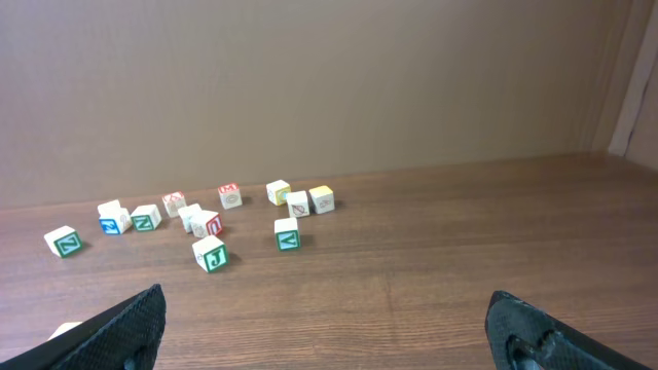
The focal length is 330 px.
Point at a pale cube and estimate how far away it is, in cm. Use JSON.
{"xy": [211, 255], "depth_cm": 40.8}
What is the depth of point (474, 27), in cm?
54.0
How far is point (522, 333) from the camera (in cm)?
7.8
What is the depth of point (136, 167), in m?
0.626
